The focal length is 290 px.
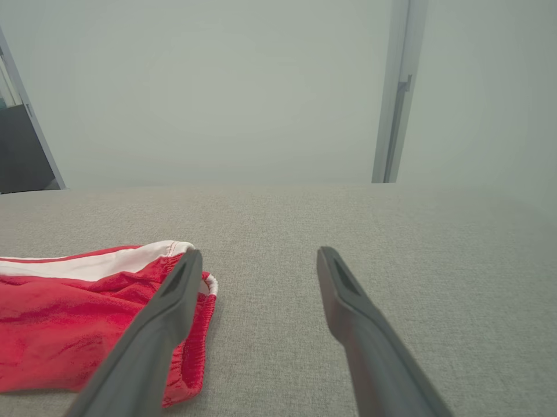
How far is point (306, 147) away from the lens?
0.787 m

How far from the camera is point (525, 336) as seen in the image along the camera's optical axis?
0.217m

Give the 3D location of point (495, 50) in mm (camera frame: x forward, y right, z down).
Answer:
(668, 470, -344)

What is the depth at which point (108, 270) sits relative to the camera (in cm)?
23.9

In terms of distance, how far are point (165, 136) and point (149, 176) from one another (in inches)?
5.72

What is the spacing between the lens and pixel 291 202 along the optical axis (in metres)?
0.421

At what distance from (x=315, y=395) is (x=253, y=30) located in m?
0.733

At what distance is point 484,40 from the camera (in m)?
0.662

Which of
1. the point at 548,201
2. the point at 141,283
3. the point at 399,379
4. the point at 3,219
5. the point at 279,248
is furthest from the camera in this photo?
the point at 548,201

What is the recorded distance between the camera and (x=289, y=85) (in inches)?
28.50

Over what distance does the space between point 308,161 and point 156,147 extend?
0.436m

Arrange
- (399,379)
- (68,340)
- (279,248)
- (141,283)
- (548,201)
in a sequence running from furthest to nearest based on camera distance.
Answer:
(548,201) > (279,248) > (141,283) > (68,340) > (399,379)

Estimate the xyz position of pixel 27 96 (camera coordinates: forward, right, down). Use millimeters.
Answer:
(768, -719, -325)

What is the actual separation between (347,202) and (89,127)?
789 mm

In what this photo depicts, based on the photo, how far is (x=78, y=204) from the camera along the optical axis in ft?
1.473

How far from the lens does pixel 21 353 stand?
0.185 meters

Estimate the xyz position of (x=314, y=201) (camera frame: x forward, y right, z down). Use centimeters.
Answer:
(42.5, 5.0, -1.0)

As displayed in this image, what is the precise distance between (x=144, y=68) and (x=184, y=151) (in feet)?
0.737

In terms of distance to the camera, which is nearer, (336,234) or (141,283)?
(141,283)

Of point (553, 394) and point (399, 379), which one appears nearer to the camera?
point (399, 379)

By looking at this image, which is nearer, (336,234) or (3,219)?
(336,234)

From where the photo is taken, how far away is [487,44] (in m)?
0.665

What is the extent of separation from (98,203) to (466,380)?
0.506m
